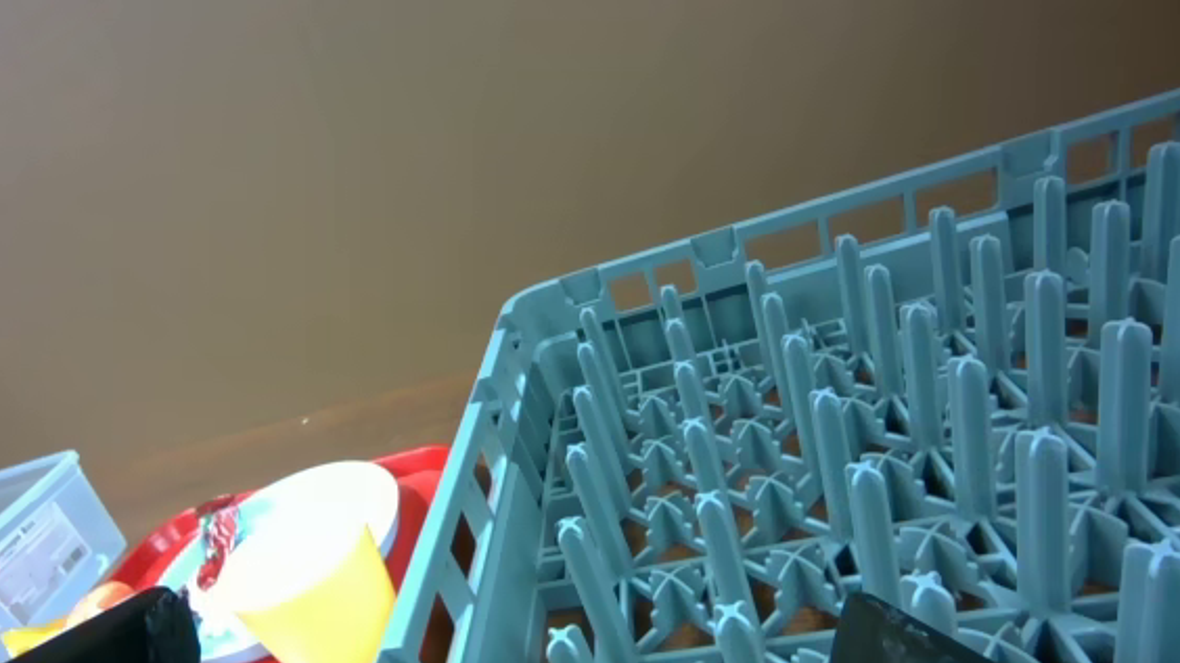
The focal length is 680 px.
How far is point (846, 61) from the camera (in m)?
0.510
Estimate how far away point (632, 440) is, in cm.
41.8
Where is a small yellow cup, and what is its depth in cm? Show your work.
Position in the image: (302, 586)
Edge pixels: (270, 650), (374, 541)
Span in pixels = sqrt((374 - 270)^2 + (650 - 541)^2) = 151 px
Real span: about 6.7 cm
Depth = focal length * real span / span in pixels = 680 * 6.7 / 151 = 30.2 cm
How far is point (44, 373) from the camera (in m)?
0.758
